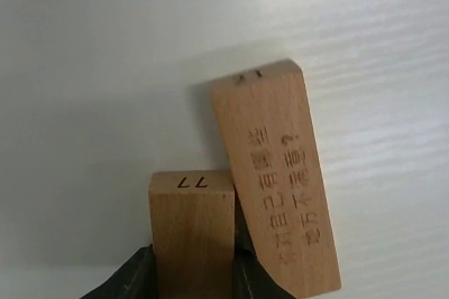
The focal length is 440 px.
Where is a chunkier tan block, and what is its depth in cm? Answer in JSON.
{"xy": [262, 110], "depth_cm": 11.4}
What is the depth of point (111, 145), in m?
0.130
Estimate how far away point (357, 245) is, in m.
0.153
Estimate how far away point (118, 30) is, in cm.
11.4
